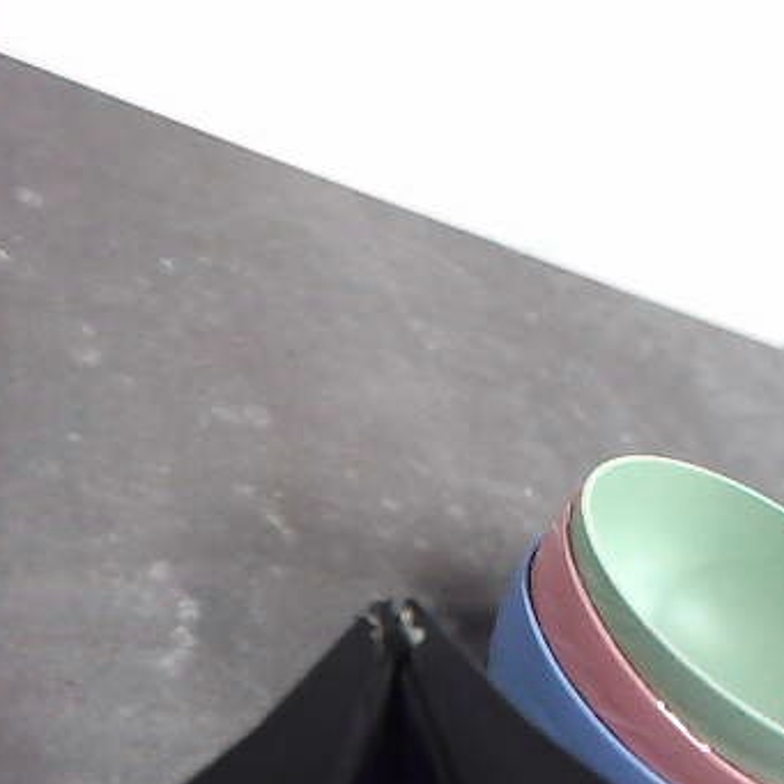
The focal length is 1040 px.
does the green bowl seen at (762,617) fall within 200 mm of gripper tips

No

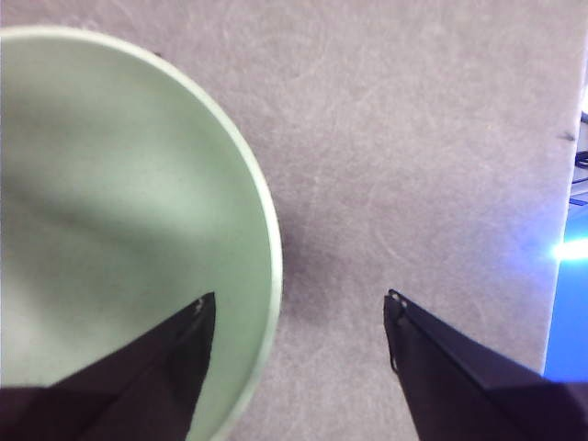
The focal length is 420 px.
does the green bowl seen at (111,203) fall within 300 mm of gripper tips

Yes

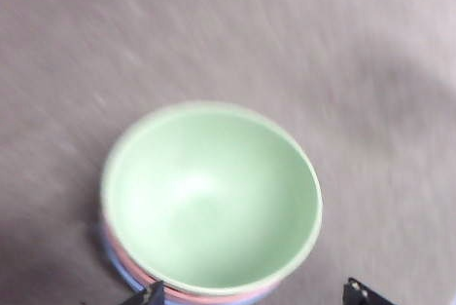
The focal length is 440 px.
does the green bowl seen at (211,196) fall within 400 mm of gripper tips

Yes

